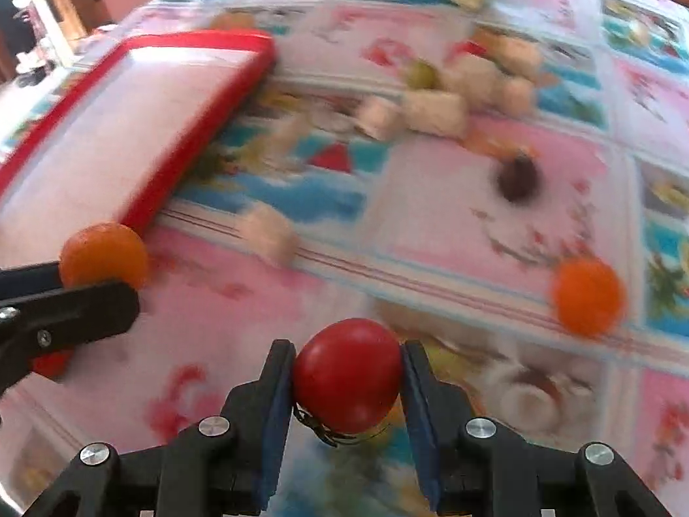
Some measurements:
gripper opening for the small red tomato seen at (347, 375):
30 mm
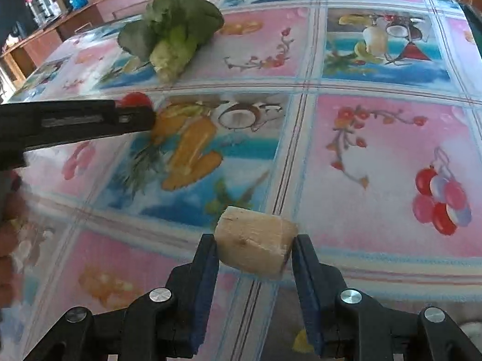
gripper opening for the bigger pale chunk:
32 mm
